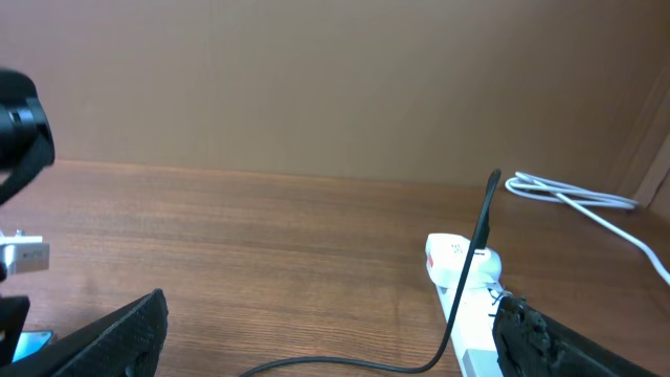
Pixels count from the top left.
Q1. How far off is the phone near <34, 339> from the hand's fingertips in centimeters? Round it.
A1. Approx. 32 cm.

